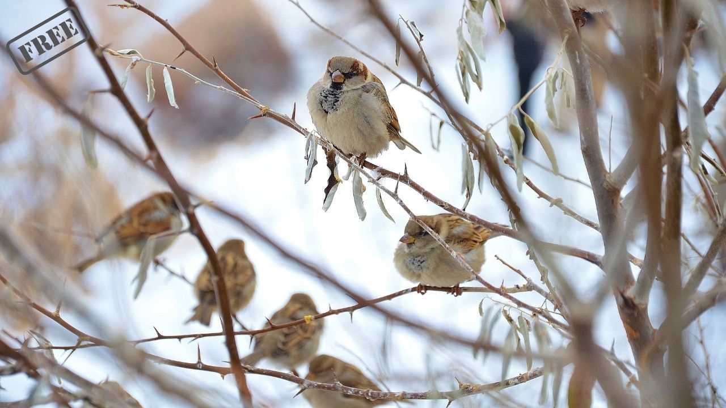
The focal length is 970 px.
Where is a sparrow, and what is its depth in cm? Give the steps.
Pixel: (354, 110)
Edge pixels: (325, 69), (385, 149)
Size in pixels = sqrt((385 - 325)^2 + (149 - 69)^2) = 100 px
True size ≈ 11.2 cm
Distance = focal length * true size / size in pixels = 970 * 11.2 / 100 = 108.6 cm
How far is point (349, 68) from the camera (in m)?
1.109
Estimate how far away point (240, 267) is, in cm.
134.1
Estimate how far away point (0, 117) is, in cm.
133.1
